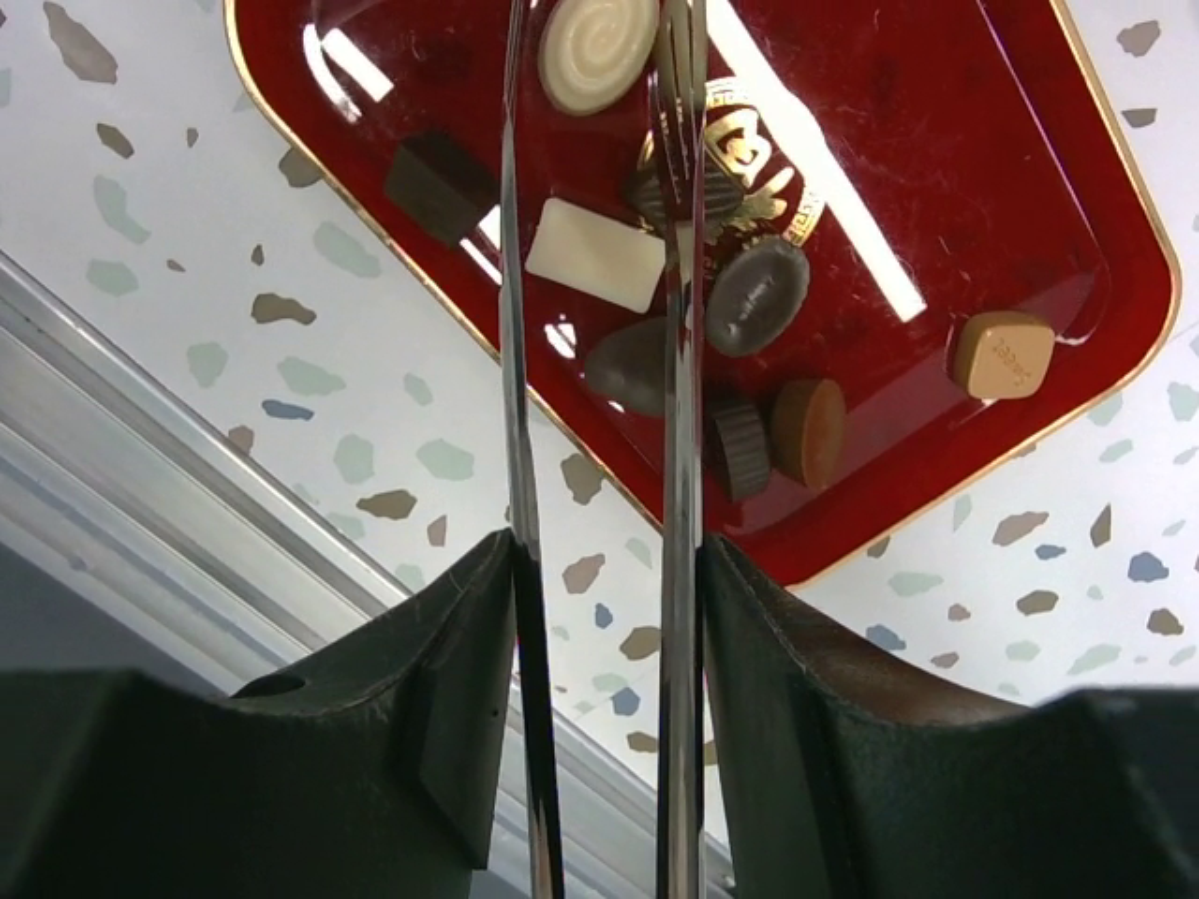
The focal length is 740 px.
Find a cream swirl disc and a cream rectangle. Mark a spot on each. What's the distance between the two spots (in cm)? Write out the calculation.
Cream swirl disc: pixel (600, 51), depth ≈ 18.3 cm
Cream rectangle: pixel (596, 253), depth ≈ 20.1 cm
Gap across the image ≈ 4.6 cm
Depth gap = 20.1 - 18.3 = 1.8 cm
Distance = √(gap across the image² + depth gap²) = √(4.6² + 1.8²) = 4.9 cm
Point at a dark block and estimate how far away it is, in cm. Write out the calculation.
Position in the image: (443, 184)
Edges: (397, 146), (479, 219)
Size in pixels = √((479 - 397)² + (219 - 146)²) = 110 px
Actual size ≈ 2.6 cm
Distance = focal length · actual size / size in pixels = 740 · 2.6 / 110 = 17.5 cm
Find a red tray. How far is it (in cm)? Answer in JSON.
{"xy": [975, 169], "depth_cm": 21.0}
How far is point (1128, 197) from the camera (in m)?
0.20
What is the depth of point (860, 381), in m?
0.24
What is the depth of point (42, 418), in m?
0.24
